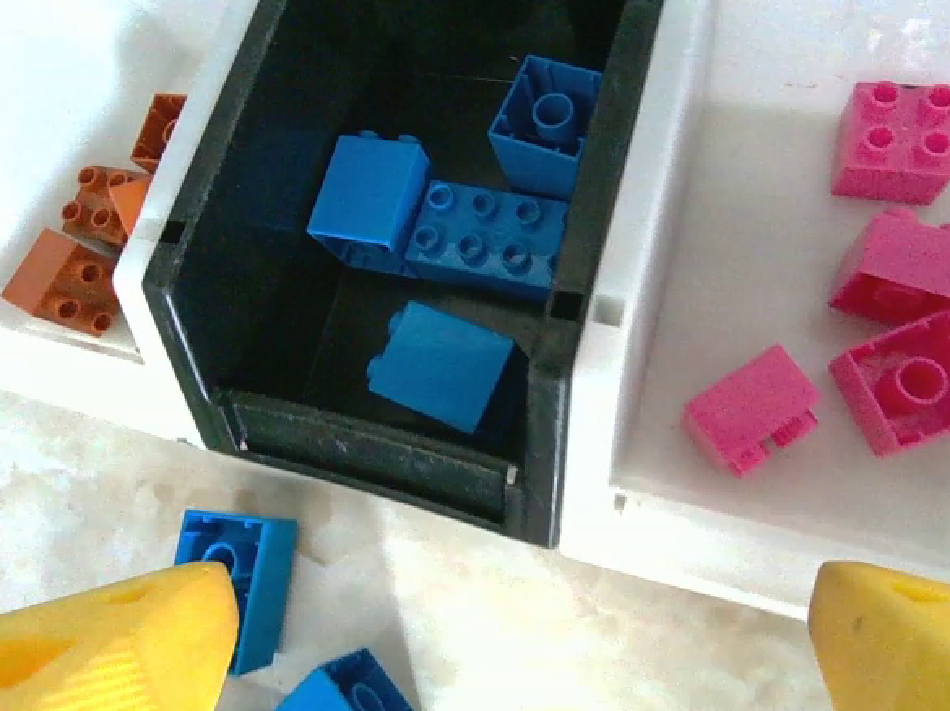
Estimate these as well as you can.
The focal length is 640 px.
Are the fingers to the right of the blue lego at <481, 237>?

yes

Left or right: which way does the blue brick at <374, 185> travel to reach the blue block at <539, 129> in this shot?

right

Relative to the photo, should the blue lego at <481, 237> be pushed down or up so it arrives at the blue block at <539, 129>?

up

